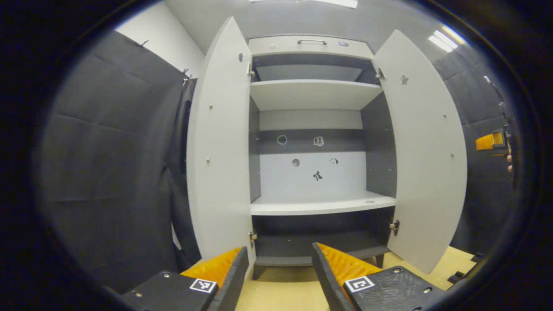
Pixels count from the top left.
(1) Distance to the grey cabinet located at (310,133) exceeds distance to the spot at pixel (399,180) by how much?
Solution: about 32.8 centimeters
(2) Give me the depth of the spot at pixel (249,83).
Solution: about 48.7 centimeters
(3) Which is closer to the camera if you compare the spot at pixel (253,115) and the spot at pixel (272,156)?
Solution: the spot at pixel (253,115)
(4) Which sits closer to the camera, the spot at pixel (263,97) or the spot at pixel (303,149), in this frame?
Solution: the spot at pixel (263,97)
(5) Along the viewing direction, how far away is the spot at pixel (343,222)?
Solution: about 64.8 centimeters
